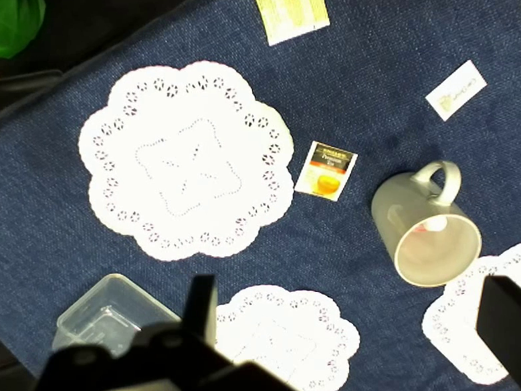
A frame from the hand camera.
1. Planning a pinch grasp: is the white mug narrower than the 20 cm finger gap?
Yes
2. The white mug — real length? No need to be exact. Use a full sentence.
The longest visible dimension of the white mug is 13 cm.
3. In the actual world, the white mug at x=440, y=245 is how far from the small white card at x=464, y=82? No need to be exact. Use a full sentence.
The direct distance between the white mug at x=440, y=245 and the small white card at x=464, y=82 works out to 18 cm.
